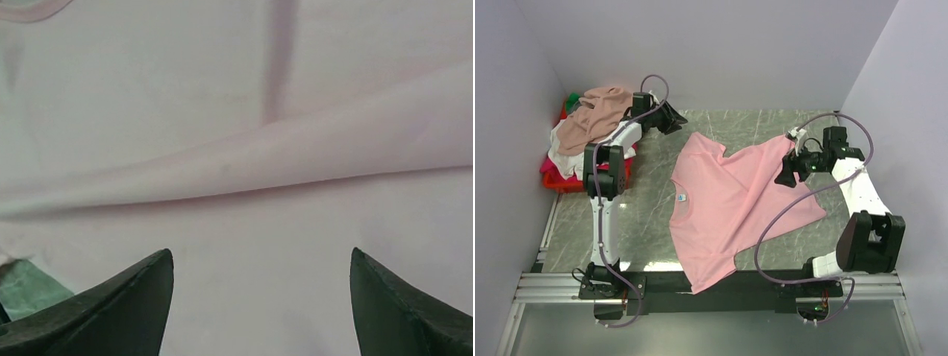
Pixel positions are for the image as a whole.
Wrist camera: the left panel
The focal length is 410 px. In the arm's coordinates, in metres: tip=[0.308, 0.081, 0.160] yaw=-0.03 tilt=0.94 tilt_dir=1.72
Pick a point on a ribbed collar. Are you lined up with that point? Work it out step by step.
Ribbed collar: at (38, 4)
Going straight down, the gripper lands at: (317, 244)
Offset right in the image ≈ -0.245 m
Offset up in the image ≈ 0.206 m
Image right, in the arm's axes = (cos(yaw), sin(yaw)) = (cos(-0.03), sin(-0.03)) = (1.000, -0.030)
Image up, in the arm's axes = (-sin(yaw), cos(yaw)) = (0.030, 1.000)
Move = offset right × image right + offset up × image up = -0.245 × (1.000, -0.030) + 0.206 × (0.030, 1.000) = (-0.239, 0.213) m
New position = tip + move = (0.308, 0.081) + (-0.239, 0.213) = (0.069, 0.294) m
Distance to move = √((-0.239)² + 0.213²) = 0.320 m
Lined up (within 0.02 m)? 0.320 ≥ 0.02, so no
